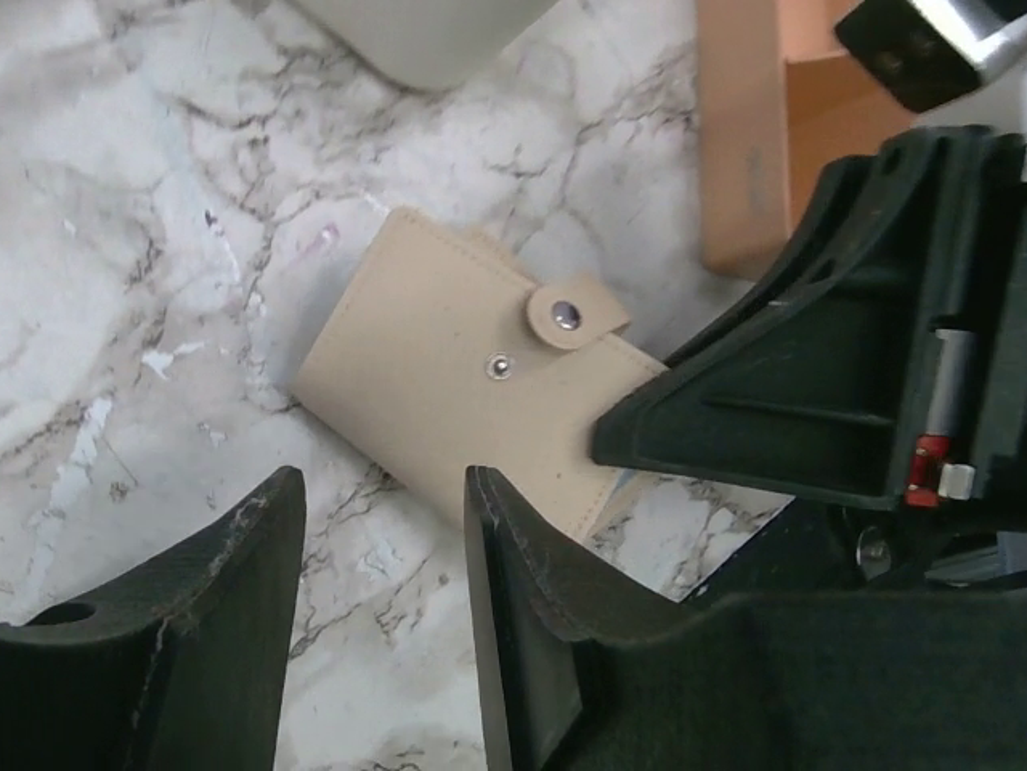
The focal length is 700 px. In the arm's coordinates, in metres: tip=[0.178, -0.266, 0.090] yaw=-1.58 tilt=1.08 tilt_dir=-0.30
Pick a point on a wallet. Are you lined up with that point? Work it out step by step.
Wallet: at (469, 365)
Where the gripper would land if it went straight down: (278, 485)
Offset right in the image ~ 0.046 m
Offset up in the image ~ 0.036 m
Image right, in the arm's axes = (cos(yaw), sin(yaw)) = (cos(-1.58), sin(-1.58)) = (-0.009, -1.000)
Image up, in the arm's axes = (-sin(yaw), cos(yaw)) = (1.000, -0.009)
Move = offset right * image right + offset up * image up = 0.046 * (-0.009, -1.000) + 0.036 * (1.000, -0.009) = (0.036, -0.046) m
New position = tip + move = (0.178, -0.266) + (0.036, -0.046) = (0.214, -0.312) m
Length of the move = sqrt(0.036**2 + (-0.046)**2) = 0.058 m
Lined up (within 0.02 m)? 0.058 >= 0.02, so no
